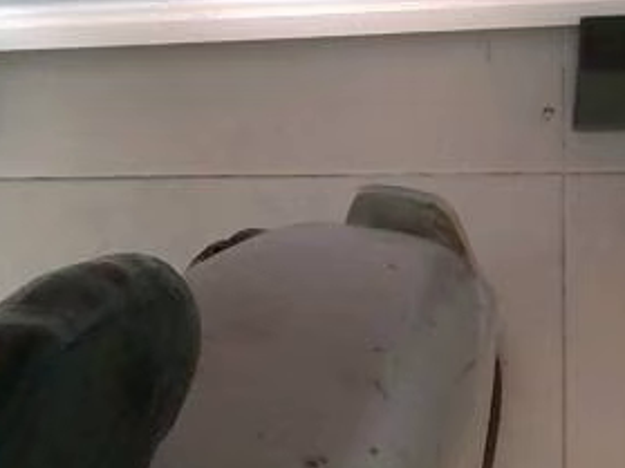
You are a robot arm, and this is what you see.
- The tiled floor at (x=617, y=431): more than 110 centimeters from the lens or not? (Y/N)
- N
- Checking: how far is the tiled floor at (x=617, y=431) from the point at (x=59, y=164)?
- about 39.1 centimeters
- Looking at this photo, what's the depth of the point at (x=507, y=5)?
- about 45.8 centimeters
